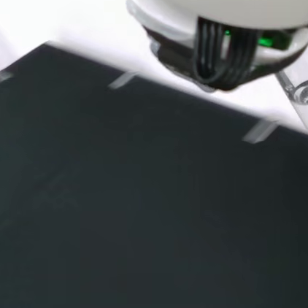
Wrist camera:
Compute the depth of the surface at (115, 288) in camera coordinates. [cm] Number only. 44.6
Compute the depth of the surface at (121, 279) in camera coordinates. [cm] Number only. 45.0
Compute the depth of the surface at (282, 264) in camera coordinates. [cm] Number only. 41.3
Compute the depth of the surface at (239, 257) in camera coordinates. [cm] Number only. 43.1
